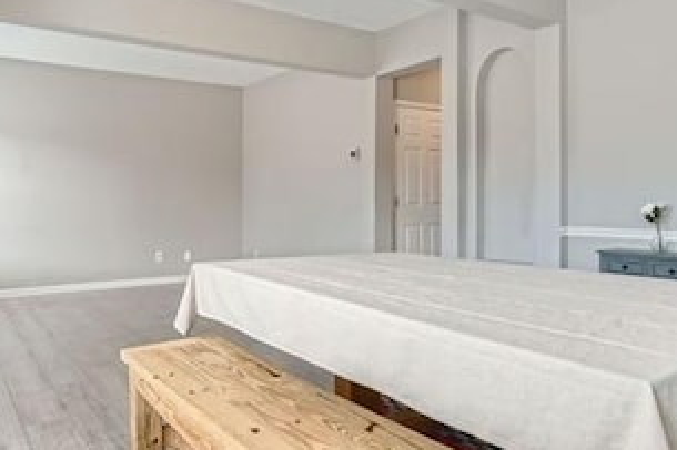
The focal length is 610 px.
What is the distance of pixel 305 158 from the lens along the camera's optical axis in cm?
713

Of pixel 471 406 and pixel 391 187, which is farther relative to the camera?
pixel 391 187

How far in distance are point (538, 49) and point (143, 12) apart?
280 cm

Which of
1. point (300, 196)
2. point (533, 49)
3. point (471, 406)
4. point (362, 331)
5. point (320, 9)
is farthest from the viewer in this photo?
point (300, 196)

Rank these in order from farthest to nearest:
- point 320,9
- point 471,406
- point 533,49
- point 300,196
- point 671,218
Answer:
point 300,196
point 320,9
point 533,49
point 671,218
point 471,406

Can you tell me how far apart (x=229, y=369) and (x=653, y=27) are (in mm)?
3037

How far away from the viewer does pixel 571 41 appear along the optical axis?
389 cm

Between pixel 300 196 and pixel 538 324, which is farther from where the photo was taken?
pixel 300 196

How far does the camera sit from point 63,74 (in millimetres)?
7554

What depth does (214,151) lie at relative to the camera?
8.49m

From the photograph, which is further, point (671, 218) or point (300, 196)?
point (300, 196)

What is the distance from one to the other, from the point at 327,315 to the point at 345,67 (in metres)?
4.21

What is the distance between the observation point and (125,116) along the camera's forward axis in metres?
7.91

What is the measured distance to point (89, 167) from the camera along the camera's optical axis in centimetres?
773

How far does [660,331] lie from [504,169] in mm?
3480

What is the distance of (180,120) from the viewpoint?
826cm

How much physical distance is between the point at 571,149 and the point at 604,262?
872 mm

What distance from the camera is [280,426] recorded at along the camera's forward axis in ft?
5.34

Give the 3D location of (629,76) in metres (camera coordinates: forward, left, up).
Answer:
(3.52, -1.81, 0.93)

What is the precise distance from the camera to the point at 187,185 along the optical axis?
8.34 metres

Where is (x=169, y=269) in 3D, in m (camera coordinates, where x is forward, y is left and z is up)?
(8.27, 2.04, -0.56)

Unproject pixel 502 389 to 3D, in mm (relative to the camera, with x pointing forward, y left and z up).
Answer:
(1156, -326, -320)

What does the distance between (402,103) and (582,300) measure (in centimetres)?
471
